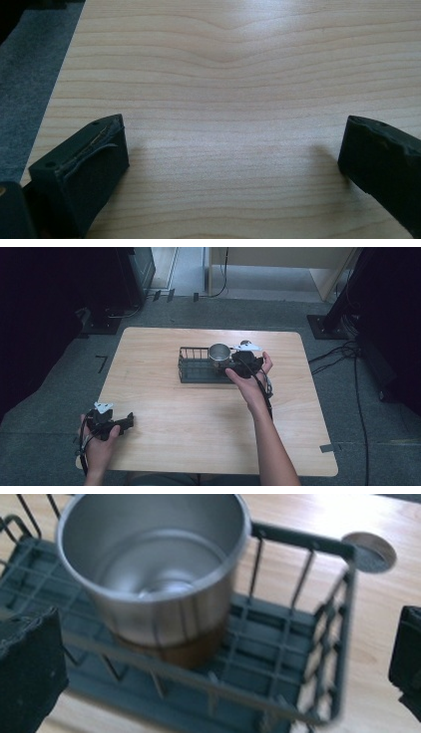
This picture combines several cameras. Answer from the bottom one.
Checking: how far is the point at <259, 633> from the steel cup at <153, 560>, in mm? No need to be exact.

82

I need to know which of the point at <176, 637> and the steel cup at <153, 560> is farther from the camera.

steel cup at <153, 560>

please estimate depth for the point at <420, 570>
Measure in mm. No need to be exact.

288

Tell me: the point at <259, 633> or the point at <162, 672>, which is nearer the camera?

point at <162, 672>

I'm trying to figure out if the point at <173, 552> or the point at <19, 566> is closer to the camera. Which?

point at <173, 552>

